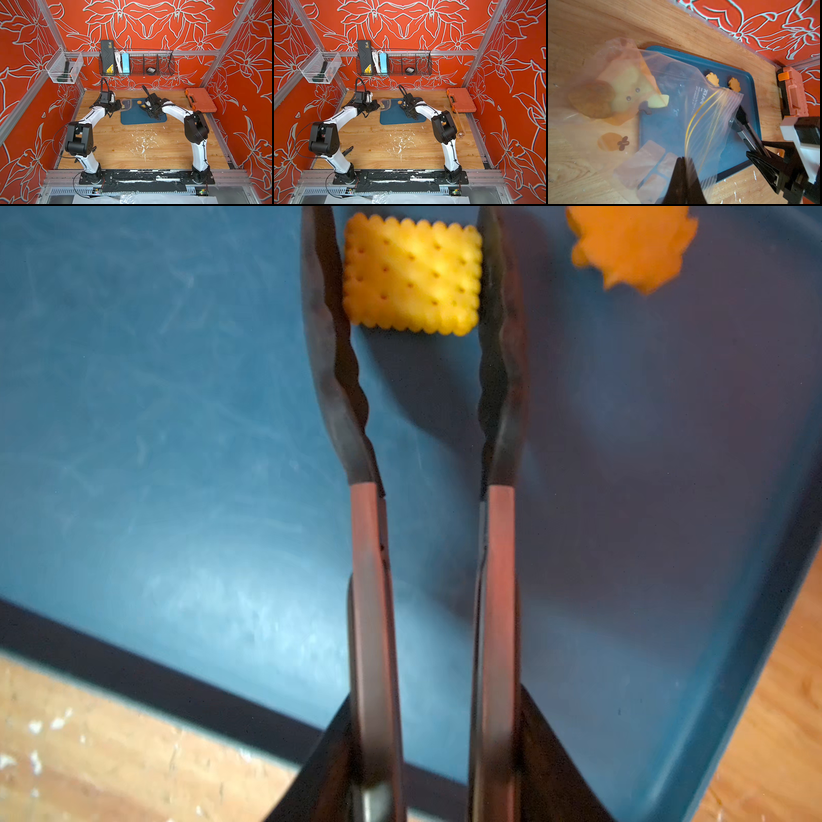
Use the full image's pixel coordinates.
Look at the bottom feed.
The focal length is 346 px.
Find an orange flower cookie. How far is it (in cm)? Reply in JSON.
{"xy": [630, 242], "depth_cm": 11.9}
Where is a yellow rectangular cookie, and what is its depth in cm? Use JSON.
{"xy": [413, 280], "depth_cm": 11.2}
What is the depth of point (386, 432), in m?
0.133
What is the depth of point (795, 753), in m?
0.162
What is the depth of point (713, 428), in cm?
14.3
